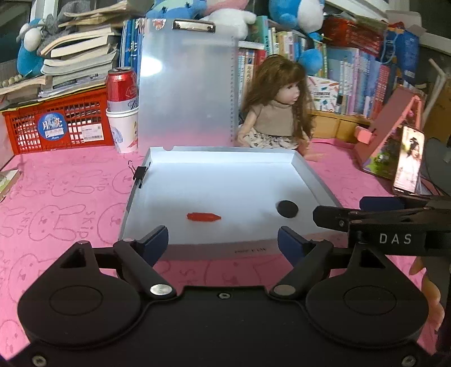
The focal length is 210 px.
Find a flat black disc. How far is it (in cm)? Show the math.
Location: (286, 209)
Edges: (276, 203), (297, 213)
Span in the image = √((297 - 276)² + (213 - 203)²) = 23 px
Physical span ≈ 3.6 cm
Depth = focal length × physical span / span in the image = 210 × 3.6 / 23 = 32.9 cm
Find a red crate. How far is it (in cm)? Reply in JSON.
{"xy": [59, 124], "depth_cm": 39.9}
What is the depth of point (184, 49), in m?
0.402
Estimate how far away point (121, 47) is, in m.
0.365
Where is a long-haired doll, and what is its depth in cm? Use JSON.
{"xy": [278, 112], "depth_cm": 45.0}
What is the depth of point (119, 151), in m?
0.424
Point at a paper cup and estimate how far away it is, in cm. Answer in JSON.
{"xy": [123, 132], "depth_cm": 39.9}
